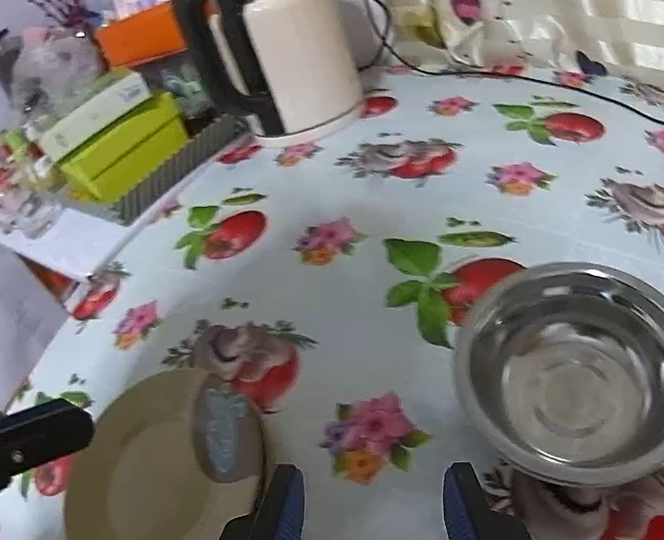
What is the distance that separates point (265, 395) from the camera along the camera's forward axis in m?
0.28

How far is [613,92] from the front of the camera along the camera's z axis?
44.7 cm

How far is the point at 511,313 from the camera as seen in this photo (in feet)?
0.78

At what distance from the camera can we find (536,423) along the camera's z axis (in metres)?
0.21

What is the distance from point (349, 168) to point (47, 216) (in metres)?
0.52

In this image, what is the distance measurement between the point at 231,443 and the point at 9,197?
2.164ft

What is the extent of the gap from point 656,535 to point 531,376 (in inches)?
4.41

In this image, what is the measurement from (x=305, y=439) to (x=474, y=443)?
96 millimetres

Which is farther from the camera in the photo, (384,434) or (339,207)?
(339,207)

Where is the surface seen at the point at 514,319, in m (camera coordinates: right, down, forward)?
(0.099, 0.025, 0.236)

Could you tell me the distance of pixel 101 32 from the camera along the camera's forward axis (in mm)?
648

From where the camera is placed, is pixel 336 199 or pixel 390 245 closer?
pixel 390 245

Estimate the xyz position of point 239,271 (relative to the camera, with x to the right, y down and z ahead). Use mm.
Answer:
(-77, 0, 383)

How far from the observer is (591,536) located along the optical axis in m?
0.16

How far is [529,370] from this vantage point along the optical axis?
238 millimetres

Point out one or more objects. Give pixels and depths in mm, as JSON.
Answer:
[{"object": "white kettle", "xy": [293, 63], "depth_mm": 464}, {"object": "smaller brown saucer", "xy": [222, 433], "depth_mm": 237}, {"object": "steel bowl", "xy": [578, 371], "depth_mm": 227}, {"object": "beige plate", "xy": [142, 486], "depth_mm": 243}]

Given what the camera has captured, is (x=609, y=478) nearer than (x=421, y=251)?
Yes

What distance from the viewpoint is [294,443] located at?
0.828 ft
